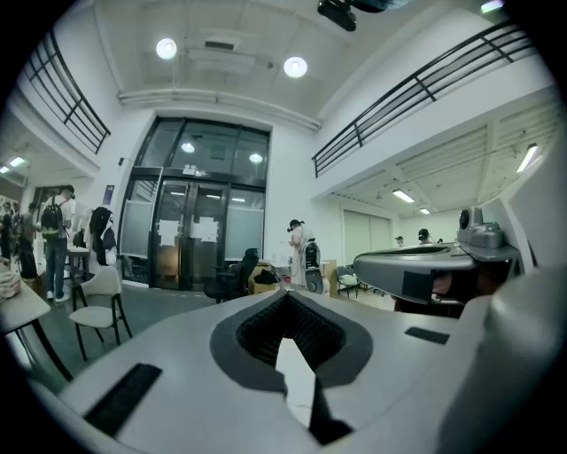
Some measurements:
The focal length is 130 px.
camera range to the point at (232, 178): 298 centimetres.
the point at (352, 108) depth (from camera): 239 centimetres.
sensor-to-point at (301, 190) distance: 344 centimetres.
camera-to-point at (309, 225) distance: 338 centimetres.
